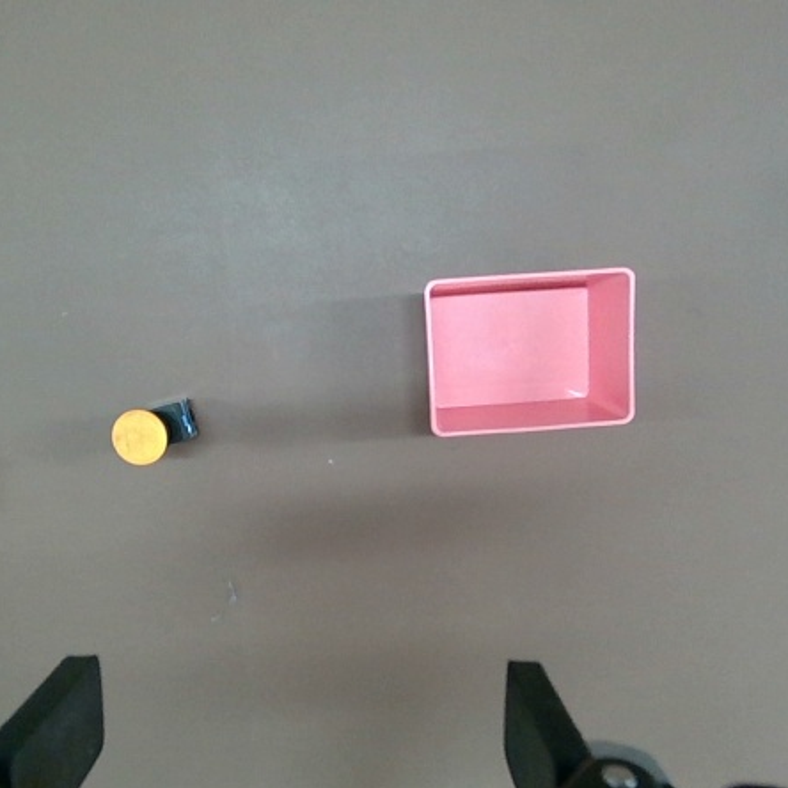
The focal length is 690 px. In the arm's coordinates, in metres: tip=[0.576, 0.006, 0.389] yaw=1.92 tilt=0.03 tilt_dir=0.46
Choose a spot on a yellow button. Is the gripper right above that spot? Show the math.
Yellow button: at (141, 439)
Where the gripper would land: (335, 430)
Gap right in the picture: about -0.132 m
Gap up in the picture: about 0.008 m
Picture right, in the arm's axes = (cos(yaw), sin(yaw)) = (cos(1.92), sin(1.92)) = (-0.342, 0.940)
Picture up, in the arm's axes = (-sin(yaw), cos(yaw)) = (-0.940, -0.342)
Move = gap right * picture right + gap up * picture up = -0.132 * (-0.342, 0.940) + 0.008 * (-0.940, -0.342) = (0.038, -0.127) m
Goal = tip + move = (0.576, 0.006) + (0.038, -0.127) = (0.614, -0.121) m
Length of the move = sqrt(0.038^2 + (-0.127)^2) = 0.133 m
Lined up (within 0.02 m)? 0.133 >= 0.02, so no
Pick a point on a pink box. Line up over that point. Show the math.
Pink box: at (531, 354)
Where the gripper would land: (335, 430)
Gap right in the picture: about 0.157 m
Gap up in the picture: about 0.060 m
Picture right, in the arm's axes = (cos(yaw), sin(yaw)) = (cos(1.92), sin(1.92)) = (-0.342, 0.940)
Picture up, in the arm's axes = (-sin(yaw), cos(yaw)) = (-0.940, -0.342)
Move = gap right * picture right + gap up * picture up = 0.157 * (-0.342, 0.940) + 0.060 * (-0.940, -0.342) = (-0.110, 0.127) m
Goal = tip + move = (0.576, 0.006) + (-0.110, 0.127) = (0.466, 0.133) m
Length of the move = sqrt((-0.110)^2 + 0.127^2) = 0.168 m
Already lined up (within 0.02 m)? 0.168 >= 0.02, so no
